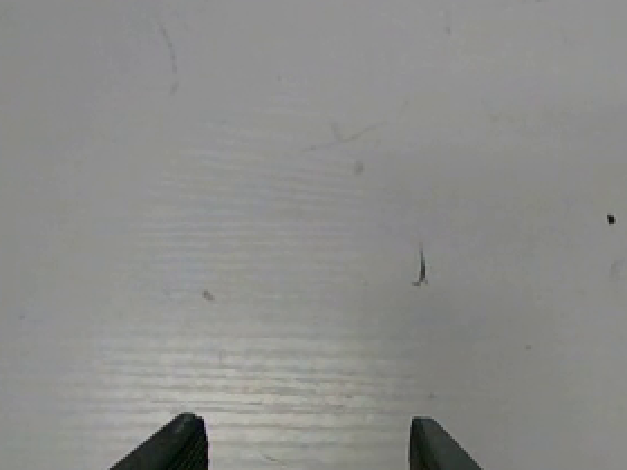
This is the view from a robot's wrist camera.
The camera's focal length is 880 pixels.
how far the surface at x=12, y=305 from the surface at x=128, y=433
A: 27 millimeters B: 57 millimeters
B: 57 millimeters
I need to know: is the surface at x=348, y=379 over 500 millimeters from the camera?
A: Yes B: No
B: No
The surface at x=12, y=305 is how far from the camera?
A: 283 millimeters B: 179 millimeters
A: 283 millimeters
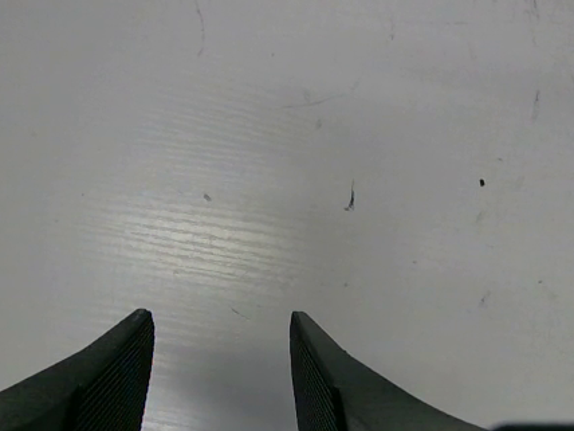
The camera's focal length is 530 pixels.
how far the surface at x=514, y=183 from the surface at x=508, y=418
A: 113 millimeters B: 33 millimeters C: 61 millimeters
A: 113 millimeters
I need to know: is the surface at x=132, y=372 over 200 millimeters from the camera?
A: No B: Yes
A: No
The surface at x=514, y=183 is how far from the camera?
A: 92 millimeters B: 269 millimeters C: 53 millimeters D: 157 millimeters
B: 269 millimeters
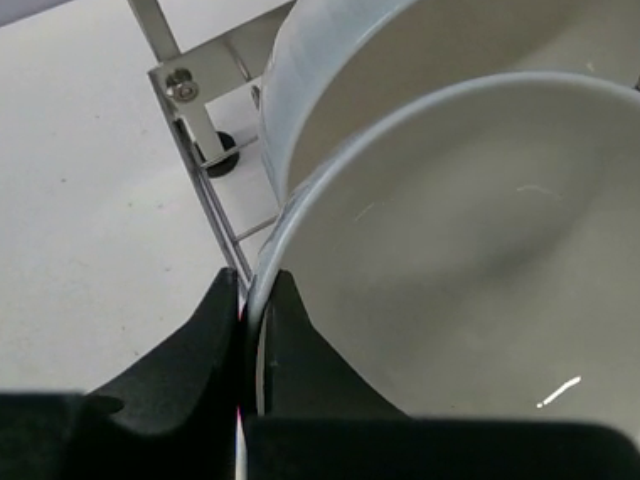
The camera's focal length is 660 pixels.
how far the surface at x=607, y=59 from the surface at x=457, y=320
A: 97 millimeters B: 51 millimeters
A: 97 millimeters
I need to know: is the surface at x=549, y=445 over 58 millimeters from the camera?
A: No B: Yes
A: No
The surface at x=406, y=388 is how far from the camera?
A: 373 millimeters B: 77 millimeters C: 35 millimeters D: 170 millimeters
D: 170 millimeters
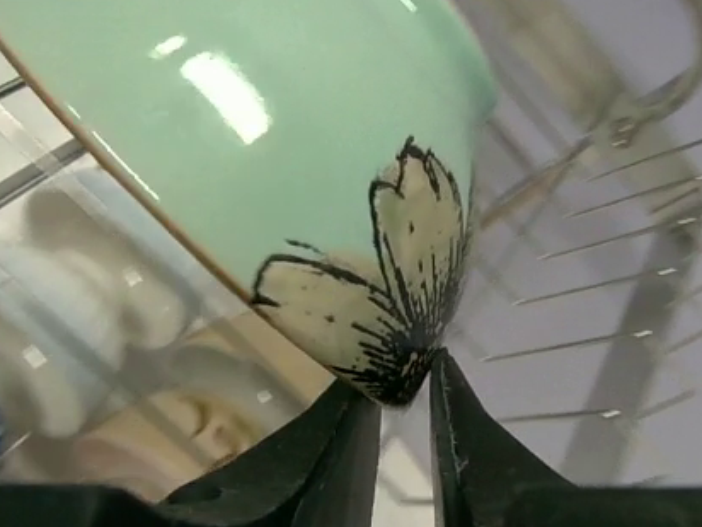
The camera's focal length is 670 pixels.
how far the surface at x=21, y=396 from the surface at x=297, y=133
A: 613 millimeters B: 317 millimeters C: 164 millimeters
B: 317 millimeters
I need to know: is the surface at x=256, y=40 over 200 millimeters from the camera?
A: No B: Yes
A: No
The surface at x=416, y=295 is how far from the camera?
A: 120 millimeters B: 63 millimeters C: 18 millimeters D: 34 millimeters
A: 120 millimeters
